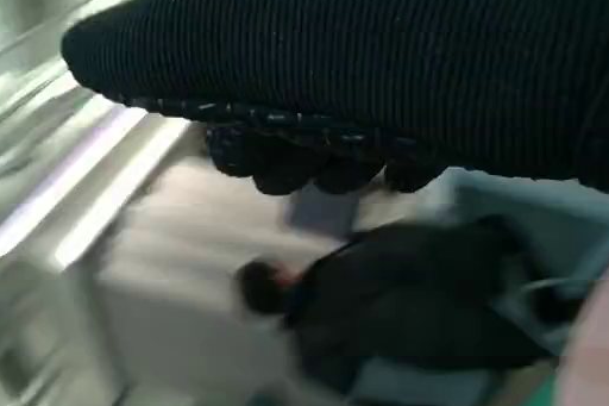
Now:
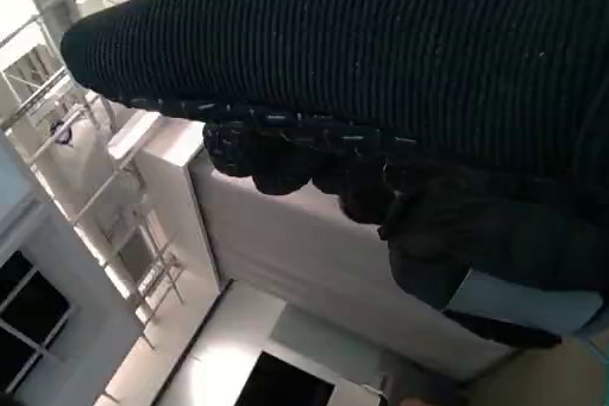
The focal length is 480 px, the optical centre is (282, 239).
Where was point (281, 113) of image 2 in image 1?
on the gripper
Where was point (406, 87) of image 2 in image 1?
on the gripper
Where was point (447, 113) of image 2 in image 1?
on the gripper
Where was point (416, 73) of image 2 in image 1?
on the gripper
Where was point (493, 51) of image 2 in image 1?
on the gripper
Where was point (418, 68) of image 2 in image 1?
on the gripper
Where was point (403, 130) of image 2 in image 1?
on the gripper
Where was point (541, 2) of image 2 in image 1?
on the gripper
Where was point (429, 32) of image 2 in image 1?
on the gripper
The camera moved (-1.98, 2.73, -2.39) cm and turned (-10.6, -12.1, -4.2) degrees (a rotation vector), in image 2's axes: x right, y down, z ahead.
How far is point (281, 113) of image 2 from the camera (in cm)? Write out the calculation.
Same point in image 1: it moves with the camera, so can't triangulate
Depth by eye: about 6.7 cm
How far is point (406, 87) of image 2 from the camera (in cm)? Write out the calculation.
Same point in image 1: it moves with the camera, so can't triangulate
Depth by eye: about 5.8 cm
